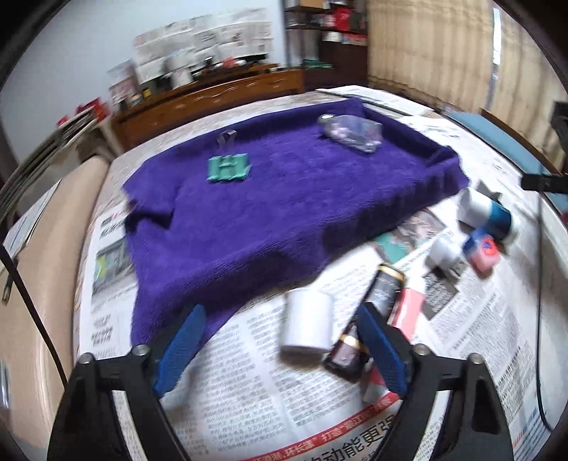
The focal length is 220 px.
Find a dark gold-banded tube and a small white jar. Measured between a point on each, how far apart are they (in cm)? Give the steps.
Dark gold-banded tube: pixel (384, 287), depth: about 12.8 cm
Small white jar: pixel (308, 325), depth: about 10.3 cm
Difference across the image: about 5.5 cm
Depth difference = 12.8 - 10.3 = 2.5 cm
Straight-line distance = sqrt(difference across the image^2 + depth difference^2) = sqrt(5.5^2 + 2.5^2) = 6.0 cm
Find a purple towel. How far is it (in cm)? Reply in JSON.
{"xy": [266, 199], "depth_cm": 19.7}
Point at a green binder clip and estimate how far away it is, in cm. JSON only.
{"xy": [227, 168], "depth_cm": 21.7}
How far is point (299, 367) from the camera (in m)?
0.113
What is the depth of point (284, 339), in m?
0.105
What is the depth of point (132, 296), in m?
0.150
